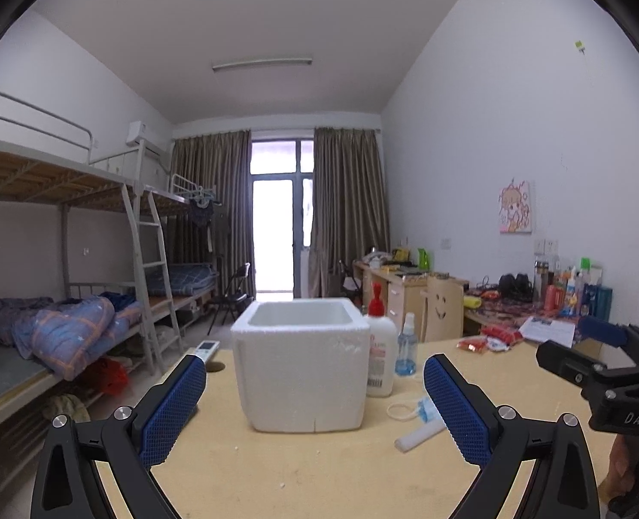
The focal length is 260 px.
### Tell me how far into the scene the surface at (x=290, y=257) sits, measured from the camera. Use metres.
Estimated at 3.782 metres.

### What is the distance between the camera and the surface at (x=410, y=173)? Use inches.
Roughly 108.4 inches.

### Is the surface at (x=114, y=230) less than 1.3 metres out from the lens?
No.

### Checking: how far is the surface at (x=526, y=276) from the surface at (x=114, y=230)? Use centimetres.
It's about 358.3 centimetres.

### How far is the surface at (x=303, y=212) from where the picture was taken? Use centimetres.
374.3 centimetres.

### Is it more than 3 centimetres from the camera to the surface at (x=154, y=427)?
Yes.

